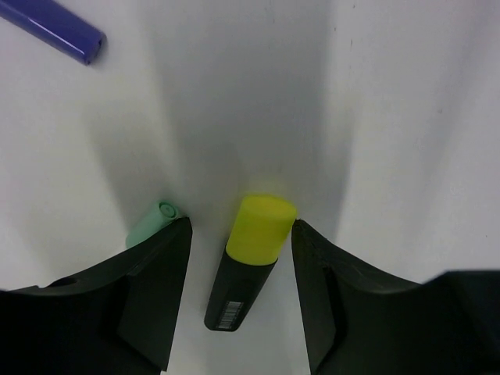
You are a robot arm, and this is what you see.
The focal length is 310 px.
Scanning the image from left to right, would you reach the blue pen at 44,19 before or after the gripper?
before
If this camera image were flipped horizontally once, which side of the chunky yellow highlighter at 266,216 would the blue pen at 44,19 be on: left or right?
right
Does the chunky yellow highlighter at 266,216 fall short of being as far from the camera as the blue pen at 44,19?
no
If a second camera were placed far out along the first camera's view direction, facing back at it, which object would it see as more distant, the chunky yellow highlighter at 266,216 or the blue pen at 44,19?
the blue pen
